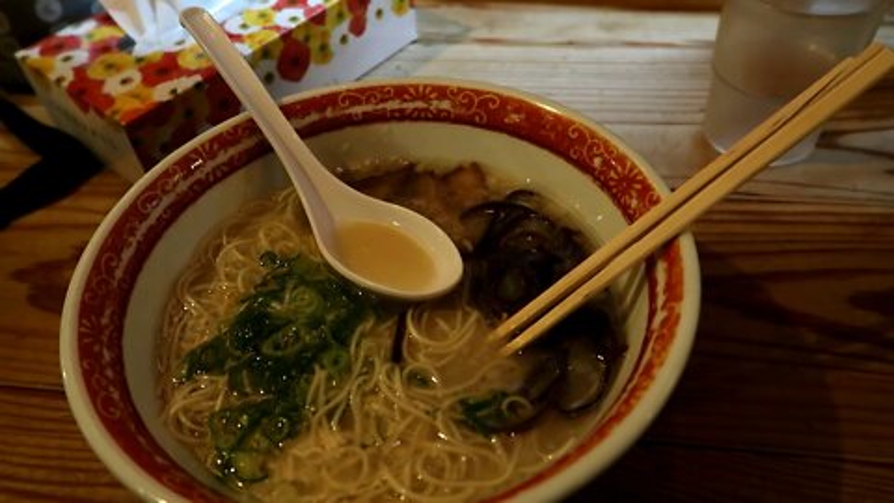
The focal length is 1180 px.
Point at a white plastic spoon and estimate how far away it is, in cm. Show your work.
Pixel: (338, 205)
Endpoints: (181, 12), (431, 295)
Size in pixels = sqrt((431 - 181)^2 + (295 - 12)^2) = 378 px
Real size: about 14.5 cm
Depth = focal length * real size / size in pixels = 1180 * 14.5 / 378 = 45.3 cm
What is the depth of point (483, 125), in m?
0.458
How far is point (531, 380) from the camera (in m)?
0.411
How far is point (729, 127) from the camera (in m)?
0.531
